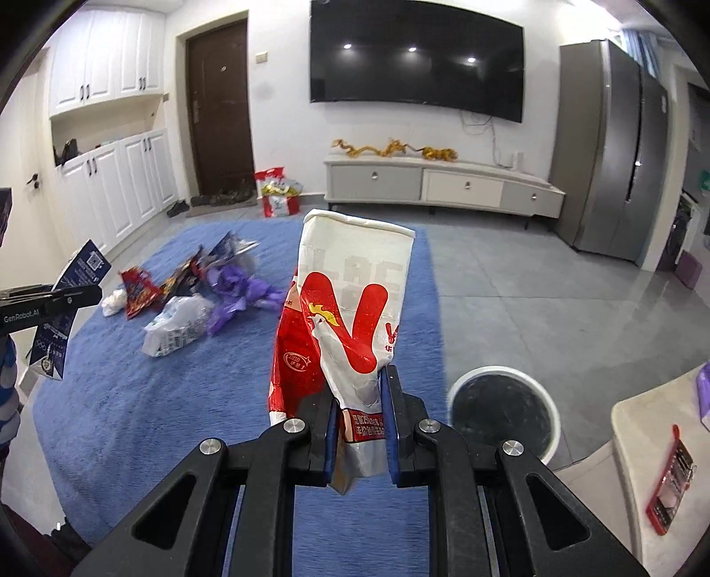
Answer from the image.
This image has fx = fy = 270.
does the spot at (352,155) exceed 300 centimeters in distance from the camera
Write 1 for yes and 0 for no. 0
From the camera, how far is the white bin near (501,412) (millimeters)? I'd estimate 539 millimeters.
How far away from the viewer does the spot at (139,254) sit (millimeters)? Its depth is about 1580 millimeters.
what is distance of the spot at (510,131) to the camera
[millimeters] That's 1556 millimeters.
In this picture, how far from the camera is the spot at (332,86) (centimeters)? About 139.3 centimeters.
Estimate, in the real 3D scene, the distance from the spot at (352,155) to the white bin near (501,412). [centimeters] 171.0 centimeters or so.
